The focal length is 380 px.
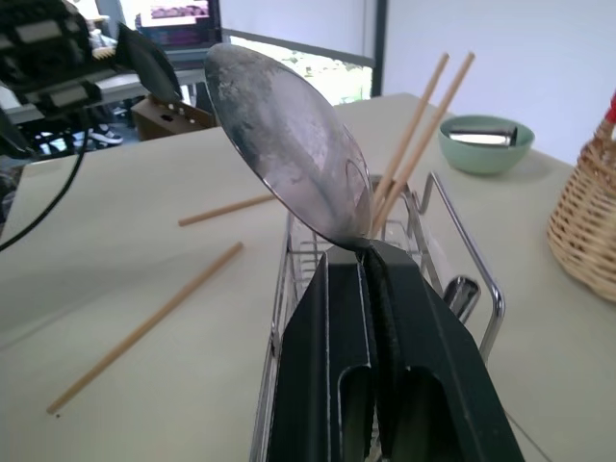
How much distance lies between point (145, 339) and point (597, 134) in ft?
1.614

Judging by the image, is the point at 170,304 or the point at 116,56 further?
the point at 170,304

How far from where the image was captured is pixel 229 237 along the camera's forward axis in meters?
0.455

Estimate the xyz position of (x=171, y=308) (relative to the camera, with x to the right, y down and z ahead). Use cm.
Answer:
(-12.7, 7.5, 36.7)

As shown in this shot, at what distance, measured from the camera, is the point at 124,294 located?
0.385 metres

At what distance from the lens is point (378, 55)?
1.088m

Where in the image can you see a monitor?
(177, 11)

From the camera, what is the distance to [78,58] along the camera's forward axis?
0.754 feet

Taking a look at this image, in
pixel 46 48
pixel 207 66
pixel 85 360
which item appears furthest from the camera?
pixel 85 360

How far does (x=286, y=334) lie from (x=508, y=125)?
24.02 inches

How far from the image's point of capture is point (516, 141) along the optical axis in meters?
0.559

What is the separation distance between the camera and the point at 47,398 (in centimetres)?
29.6

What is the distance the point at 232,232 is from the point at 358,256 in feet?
1.285

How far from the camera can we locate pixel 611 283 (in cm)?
33.2

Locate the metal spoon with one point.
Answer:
[290,145]

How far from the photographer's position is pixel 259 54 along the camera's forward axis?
0.395 ft

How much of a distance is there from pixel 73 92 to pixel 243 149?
0.207 meters

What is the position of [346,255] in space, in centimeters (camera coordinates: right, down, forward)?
(0.9, 0.5, 8.3)

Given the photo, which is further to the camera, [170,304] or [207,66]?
[170,304]
